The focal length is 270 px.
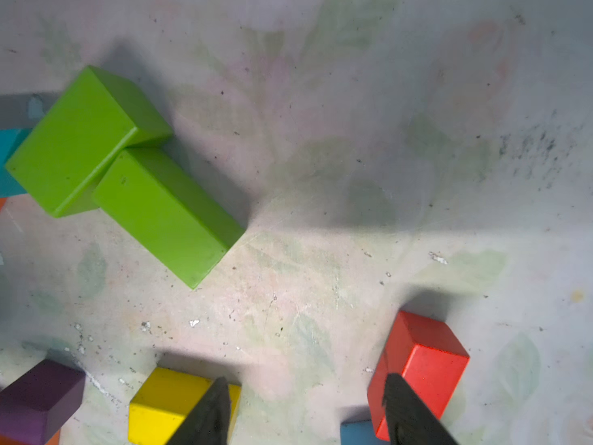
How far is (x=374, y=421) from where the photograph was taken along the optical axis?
0.155 meters

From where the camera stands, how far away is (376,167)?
0.143m

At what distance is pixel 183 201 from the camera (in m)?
0.126

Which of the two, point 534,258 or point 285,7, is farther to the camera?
point 534,258

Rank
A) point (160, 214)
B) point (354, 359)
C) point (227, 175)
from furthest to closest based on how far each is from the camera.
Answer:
point (354, 359)
point (227, 175)
point (160, 214)

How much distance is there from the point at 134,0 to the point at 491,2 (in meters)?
0.164

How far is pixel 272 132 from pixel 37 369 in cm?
20.8

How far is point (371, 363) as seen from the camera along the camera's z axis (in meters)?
0.170

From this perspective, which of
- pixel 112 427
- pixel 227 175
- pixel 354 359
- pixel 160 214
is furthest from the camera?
pixel 112 427

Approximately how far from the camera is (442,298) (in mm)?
157

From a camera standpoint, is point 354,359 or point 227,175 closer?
point 227,175

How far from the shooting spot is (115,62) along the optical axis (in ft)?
0.454

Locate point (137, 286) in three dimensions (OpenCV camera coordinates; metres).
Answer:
(-0.098, 0.036, 0.168)

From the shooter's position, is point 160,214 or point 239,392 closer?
point 160,214

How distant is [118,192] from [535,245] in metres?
0.213

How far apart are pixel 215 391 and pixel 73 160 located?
0.110 m

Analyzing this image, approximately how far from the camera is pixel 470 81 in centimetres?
13.1

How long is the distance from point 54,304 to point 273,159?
0.166 meters

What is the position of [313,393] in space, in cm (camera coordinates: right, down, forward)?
(1.2, 10.5, 17.8)

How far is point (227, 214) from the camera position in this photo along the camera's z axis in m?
0.150

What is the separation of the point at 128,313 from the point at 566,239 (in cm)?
25.7

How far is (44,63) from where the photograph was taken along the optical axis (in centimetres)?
14.1

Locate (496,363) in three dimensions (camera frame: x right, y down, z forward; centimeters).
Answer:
(12.3, 8.0, 16.5)
